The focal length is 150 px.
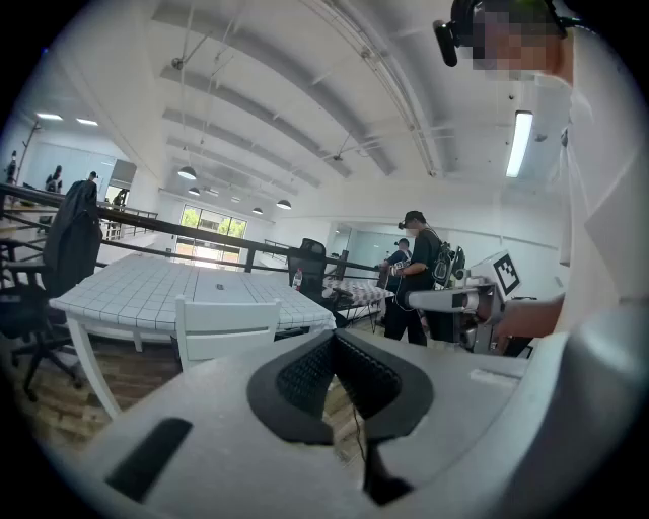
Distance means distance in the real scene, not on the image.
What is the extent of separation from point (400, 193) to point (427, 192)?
0.683 m

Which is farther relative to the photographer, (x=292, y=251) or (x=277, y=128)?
(x=277, y=128)

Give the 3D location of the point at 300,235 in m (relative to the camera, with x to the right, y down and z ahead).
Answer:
(-0.972, -0.785, 5.309)

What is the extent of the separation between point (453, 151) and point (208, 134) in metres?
5.618

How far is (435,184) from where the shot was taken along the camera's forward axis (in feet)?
9.928

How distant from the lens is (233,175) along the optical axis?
4861 millimetres

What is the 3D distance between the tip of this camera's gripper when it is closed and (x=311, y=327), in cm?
82.9

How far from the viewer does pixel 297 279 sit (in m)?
1.235

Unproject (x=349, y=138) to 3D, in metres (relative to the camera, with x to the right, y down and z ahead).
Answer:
(0.458, -2.615, 2.836)

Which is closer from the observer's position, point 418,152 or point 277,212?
point 418,152

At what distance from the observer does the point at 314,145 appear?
3.372 m

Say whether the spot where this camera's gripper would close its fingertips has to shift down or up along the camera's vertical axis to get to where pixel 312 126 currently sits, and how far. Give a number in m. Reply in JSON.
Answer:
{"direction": "up", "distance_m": 2.940}

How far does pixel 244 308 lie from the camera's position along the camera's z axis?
48.8cm

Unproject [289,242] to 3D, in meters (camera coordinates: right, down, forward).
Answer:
(-1.394, -0.546, 5.400)

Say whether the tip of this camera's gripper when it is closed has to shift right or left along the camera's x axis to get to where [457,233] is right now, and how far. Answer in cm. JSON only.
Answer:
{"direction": "right", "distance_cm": 270.1}

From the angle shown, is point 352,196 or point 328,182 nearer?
point 352,196

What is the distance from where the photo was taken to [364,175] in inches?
161.32

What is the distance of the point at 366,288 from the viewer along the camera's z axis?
2.007 metres

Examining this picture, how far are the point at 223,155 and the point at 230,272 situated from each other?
5.040 meters

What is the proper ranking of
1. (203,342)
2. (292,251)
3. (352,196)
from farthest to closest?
1. (352,196)
2. (292,251)
3. (203,342)

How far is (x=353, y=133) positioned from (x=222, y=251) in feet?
19.319

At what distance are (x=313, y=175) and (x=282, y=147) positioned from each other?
146.9 centimetres

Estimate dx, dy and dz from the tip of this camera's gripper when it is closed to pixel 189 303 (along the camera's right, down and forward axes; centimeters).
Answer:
(-42.5, 8.4, 24.7)

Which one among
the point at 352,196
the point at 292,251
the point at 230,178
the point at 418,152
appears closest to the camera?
the point at 292,251

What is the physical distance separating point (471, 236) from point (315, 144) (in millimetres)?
4140

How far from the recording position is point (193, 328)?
1.272 ft

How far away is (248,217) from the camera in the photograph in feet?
17.888
